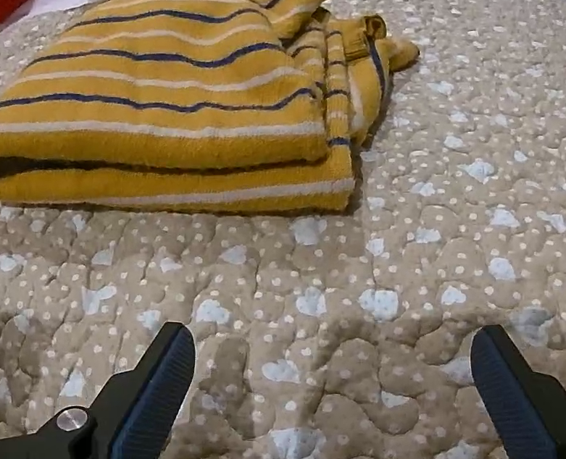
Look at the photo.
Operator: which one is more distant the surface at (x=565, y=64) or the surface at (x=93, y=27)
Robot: the surface at (x=565, y=64)
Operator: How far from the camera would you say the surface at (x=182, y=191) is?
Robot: around 19.9 cm
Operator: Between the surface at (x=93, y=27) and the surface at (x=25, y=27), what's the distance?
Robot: around 37.0 cm
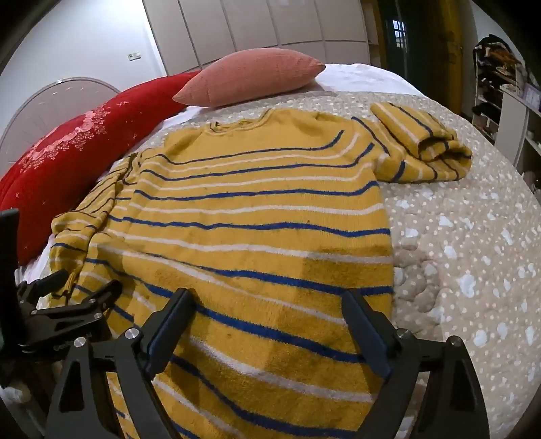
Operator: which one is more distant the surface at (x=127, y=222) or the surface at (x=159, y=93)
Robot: the surface at (x=159, y=93)
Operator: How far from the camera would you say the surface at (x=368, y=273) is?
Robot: around 10.9 cm
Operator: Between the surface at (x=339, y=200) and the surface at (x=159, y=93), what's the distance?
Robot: around 81.3 cm
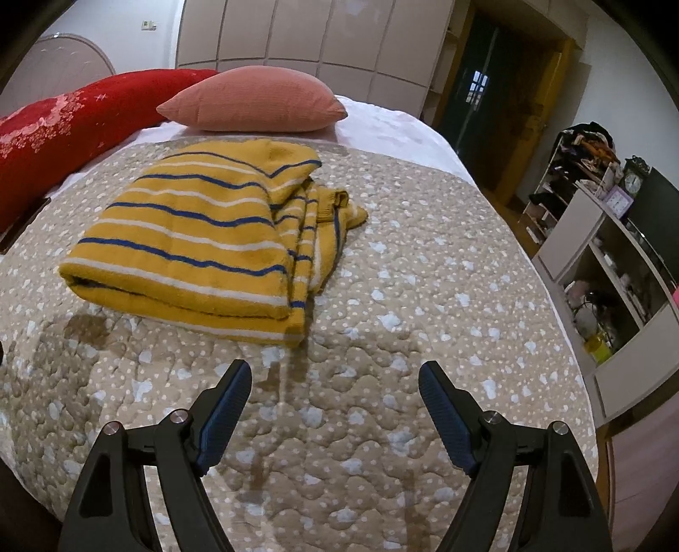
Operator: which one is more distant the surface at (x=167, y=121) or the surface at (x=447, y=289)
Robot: the surface at (x=167, y=121)
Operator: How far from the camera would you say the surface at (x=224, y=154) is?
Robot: around 22.3 cm
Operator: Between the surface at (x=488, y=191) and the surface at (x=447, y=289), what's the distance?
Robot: around 273.4 cm
